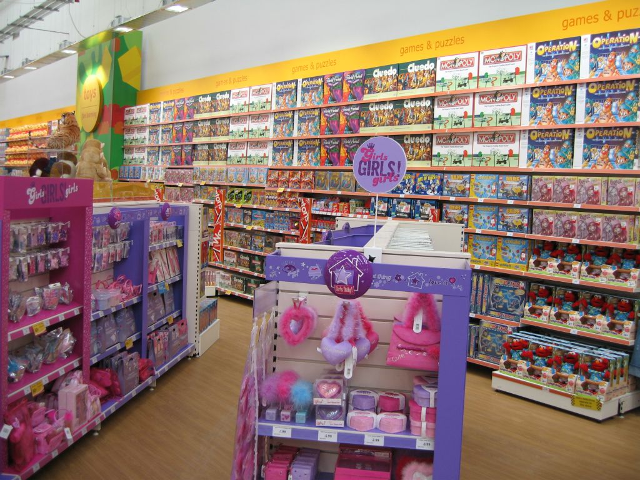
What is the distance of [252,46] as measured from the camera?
27.8ft

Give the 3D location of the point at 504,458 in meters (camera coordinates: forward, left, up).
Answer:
(3.50, -1.21, -1.43)

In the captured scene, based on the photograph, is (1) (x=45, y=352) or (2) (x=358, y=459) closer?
(2) (x=358, y=459)

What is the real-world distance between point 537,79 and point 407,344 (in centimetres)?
376

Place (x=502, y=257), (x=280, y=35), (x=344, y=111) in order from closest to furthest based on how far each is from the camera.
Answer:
(x=502, y=257), (x=344, y=111), (x=280, y=35)

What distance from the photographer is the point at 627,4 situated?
14.6 feet

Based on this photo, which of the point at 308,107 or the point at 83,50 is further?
the point at 83,50

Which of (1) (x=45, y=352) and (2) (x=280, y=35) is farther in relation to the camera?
(2) (x=280, y=35)

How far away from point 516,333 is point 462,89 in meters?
2.39

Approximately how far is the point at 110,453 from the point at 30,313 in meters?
1.03

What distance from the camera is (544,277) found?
4703 millimetres

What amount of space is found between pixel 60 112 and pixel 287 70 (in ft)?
29.1

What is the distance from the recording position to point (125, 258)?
4191 millimetres

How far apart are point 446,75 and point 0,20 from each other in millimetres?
15130

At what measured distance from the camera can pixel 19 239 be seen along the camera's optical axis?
2955 mm

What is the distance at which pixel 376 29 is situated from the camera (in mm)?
6672

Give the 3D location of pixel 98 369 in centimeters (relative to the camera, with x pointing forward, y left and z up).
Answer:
(372, 154, -90)

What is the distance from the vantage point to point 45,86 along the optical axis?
15.1m

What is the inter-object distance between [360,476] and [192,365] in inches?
132

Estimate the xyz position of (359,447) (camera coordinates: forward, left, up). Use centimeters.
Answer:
(211, -16, -82)

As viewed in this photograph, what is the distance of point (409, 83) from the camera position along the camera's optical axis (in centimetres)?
570

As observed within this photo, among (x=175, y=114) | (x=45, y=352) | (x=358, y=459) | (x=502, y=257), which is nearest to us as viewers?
(x=358, y=459)

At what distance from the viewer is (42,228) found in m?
3.12
